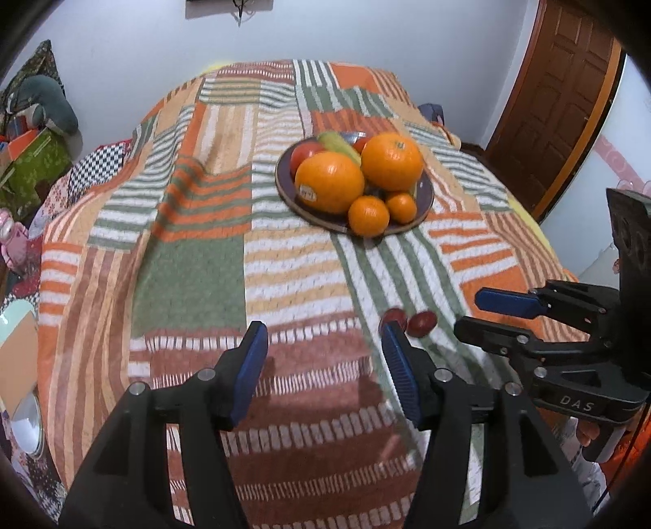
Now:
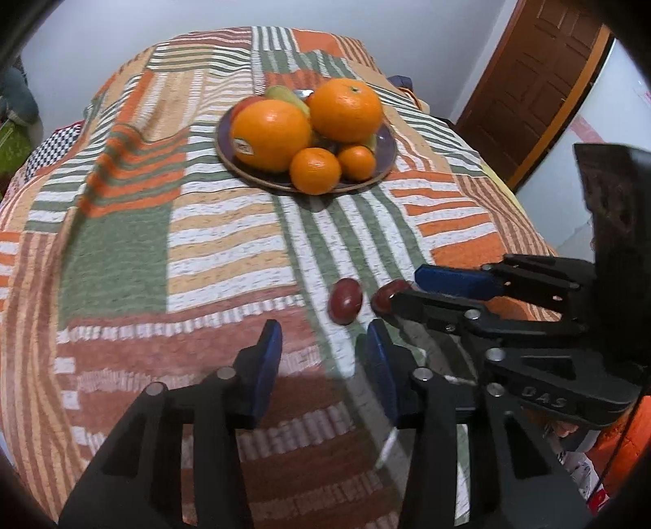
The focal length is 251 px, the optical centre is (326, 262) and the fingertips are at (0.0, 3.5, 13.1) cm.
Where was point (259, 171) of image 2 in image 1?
[319, 212]
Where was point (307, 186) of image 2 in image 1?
[363, 231]
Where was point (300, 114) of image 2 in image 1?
[354, 165]
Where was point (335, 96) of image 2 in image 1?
[384, 153]
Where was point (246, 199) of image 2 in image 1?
[310, 238]
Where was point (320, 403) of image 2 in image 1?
[372, 401]
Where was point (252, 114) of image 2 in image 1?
[316, 166]
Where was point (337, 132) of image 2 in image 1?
[385, 182]
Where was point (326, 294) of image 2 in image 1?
[377, 318]
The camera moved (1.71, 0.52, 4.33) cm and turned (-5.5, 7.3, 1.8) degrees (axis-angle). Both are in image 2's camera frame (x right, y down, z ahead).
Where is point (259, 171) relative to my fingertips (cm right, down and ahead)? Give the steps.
Same point in image 1: (319, 212)
Lens distortion: too large to triangulate
Depth ≈ 19.7 cm
Right of the camera ≈ -5.7 cm
Down from the camera ≈ -7.7 cm
From the fingertips = (right, down, depth) − fingertips = (-5.7, -7.7, 19.7) − (0.0, 3.5, 13.1) = (-5.7, -11.2, 6.6) cm
Between the fingers? no
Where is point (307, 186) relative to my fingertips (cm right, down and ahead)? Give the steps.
Same point in image 1: (363, 231)
Lens distortion: small
Without the rotation = (363, 231) rotated by (5.5, -7.3, -1.8) degrees = (330, 206)
Shift in x = 330 − 307 = 23 px
Pixels from centre = 330 − 326 = 4 px
Depth = (focal length × move right − pixels from centre × move ahead) / shift = (251 × 1.71 − 4 × 4.33) / 23 = (429.21 − 17.32) / 23 = 411.89 / 23 = 17.9 cm
Right of the camera ≈ -1.4 cm
Down from the camera ≈ -5.6 cm
From the fingertips = (right, down, depth) − fingertips = (-1.4, -5.6, 17.9) − (0.0, 3.5, 13.1) = (-1.4, -9.1, 4.8) cm
Between the fingers? no
